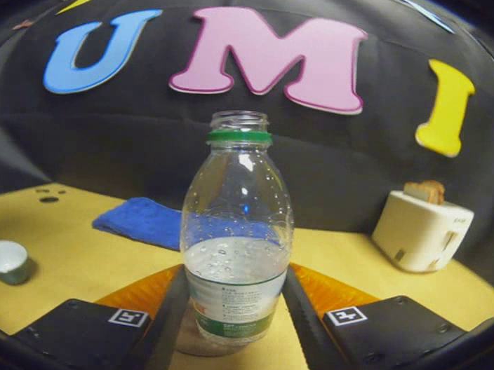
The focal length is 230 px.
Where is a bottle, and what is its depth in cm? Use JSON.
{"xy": [238, 210], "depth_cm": 10.8}
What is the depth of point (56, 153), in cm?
51.3
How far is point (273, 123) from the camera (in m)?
0.491
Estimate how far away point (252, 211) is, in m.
0.108
